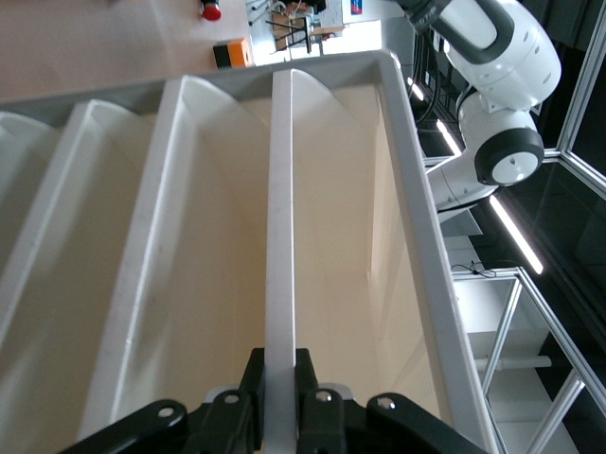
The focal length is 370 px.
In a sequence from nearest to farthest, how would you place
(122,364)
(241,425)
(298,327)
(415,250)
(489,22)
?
(241,425) → (122,364) → (415,250) → (298,327) → (489,22)

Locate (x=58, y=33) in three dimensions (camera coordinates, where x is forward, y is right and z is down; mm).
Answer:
(335, -228, -182)

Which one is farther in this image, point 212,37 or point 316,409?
point 212,37

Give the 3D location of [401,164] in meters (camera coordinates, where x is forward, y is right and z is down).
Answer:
(0.186, 0.048, -0.034)

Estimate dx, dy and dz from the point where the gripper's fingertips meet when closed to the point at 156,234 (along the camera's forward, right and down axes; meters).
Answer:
(0.011, -0.061, -0.061)

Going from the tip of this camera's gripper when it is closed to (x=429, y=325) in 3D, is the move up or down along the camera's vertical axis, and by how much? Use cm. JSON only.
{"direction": "up", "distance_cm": 2.4}

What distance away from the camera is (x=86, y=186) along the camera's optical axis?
8.94 inches

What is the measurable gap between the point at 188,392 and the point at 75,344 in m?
0.073

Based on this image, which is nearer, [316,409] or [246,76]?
[316,409]

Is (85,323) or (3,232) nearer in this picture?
(85,323)

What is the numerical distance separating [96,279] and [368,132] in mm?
206

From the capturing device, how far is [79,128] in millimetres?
229

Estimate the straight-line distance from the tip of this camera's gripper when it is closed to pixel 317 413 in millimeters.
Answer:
61

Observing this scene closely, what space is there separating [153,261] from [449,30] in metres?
0.418

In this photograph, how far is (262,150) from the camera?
0.268m

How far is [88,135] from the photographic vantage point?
0.233 meters

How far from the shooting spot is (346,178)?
29.9 cm

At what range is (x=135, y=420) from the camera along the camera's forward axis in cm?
10.6

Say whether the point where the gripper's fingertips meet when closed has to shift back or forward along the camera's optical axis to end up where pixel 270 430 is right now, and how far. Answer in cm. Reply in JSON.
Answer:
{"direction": "back", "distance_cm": 3.4}

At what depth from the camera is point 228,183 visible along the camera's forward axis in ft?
0.922

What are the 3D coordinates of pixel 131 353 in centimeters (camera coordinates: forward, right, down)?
(14.8, -7.1, 5.0)

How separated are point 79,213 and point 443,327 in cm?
21.0

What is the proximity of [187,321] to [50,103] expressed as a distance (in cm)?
18.1

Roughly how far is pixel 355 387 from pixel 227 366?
0.192 meters

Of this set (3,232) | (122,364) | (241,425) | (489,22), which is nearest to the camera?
(241,425)

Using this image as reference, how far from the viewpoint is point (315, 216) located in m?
0.334

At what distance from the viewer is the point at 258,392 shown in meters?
0.128
